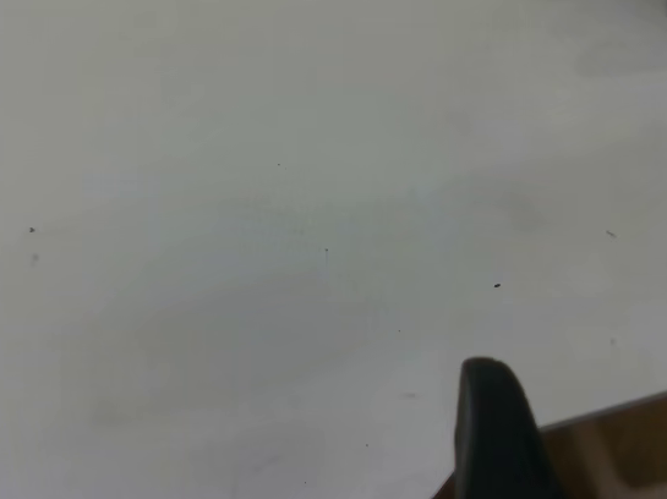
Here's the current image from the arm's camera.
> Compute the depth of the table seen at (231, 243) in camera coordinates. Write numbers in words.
four hundred fifty millimetres
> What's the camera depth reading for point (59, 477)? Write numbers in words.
three hundred ninety-two millimetres
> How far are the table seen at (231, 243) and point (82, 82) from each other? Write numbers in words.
one hundred fifty-two millimetres
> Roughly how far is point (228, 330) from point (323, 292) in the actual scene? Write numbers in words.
sixty millimetres
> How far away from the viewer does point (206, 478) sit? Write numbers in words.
three hundred ninety-seven millimetres
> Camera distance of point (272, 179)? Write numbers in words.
four hundred sixty-nine millimetres
